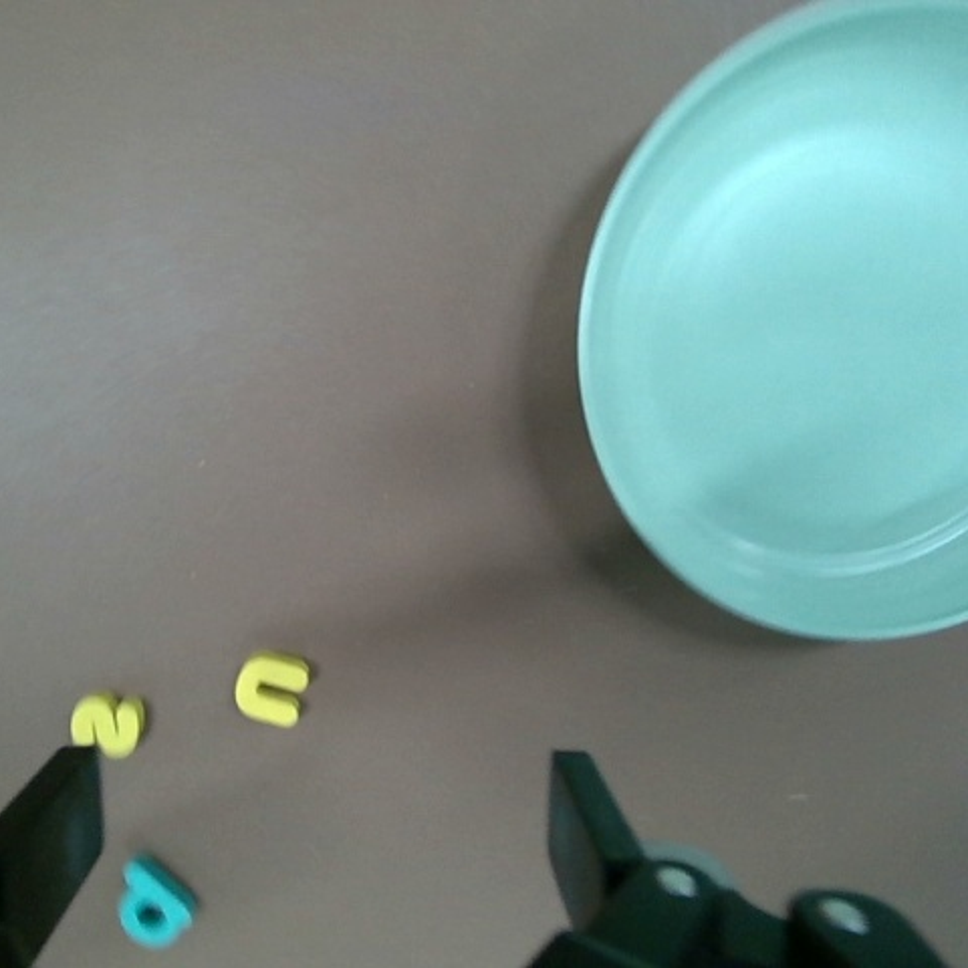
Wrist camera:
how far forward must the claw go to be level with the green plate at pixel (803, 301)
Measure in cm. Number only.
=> 10.9
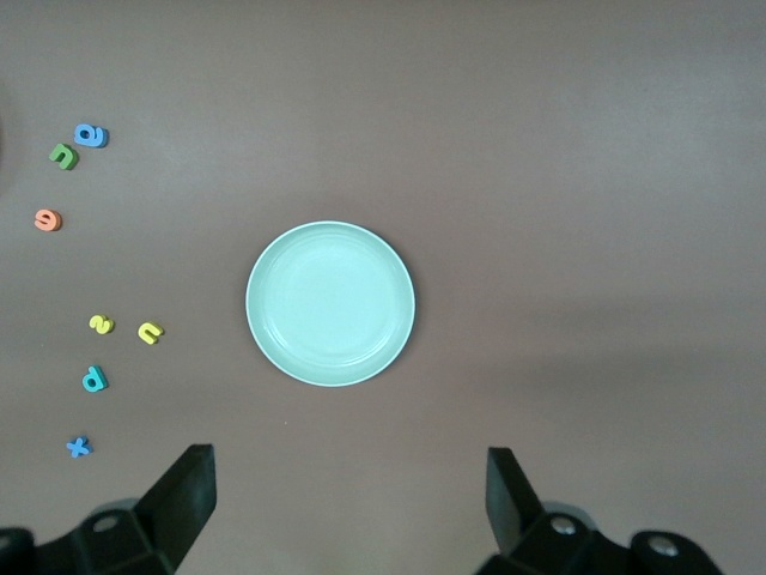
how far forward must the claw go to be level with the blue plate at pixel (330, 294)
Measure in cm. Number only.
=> 40.4
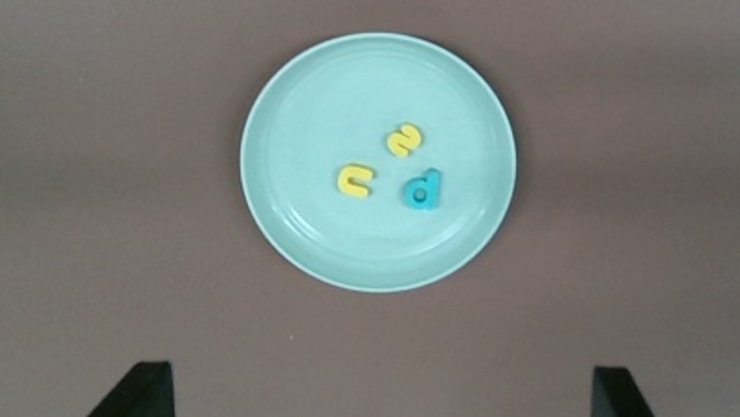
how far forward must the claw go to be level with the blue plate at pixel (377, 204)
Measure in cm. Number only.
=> 37.9
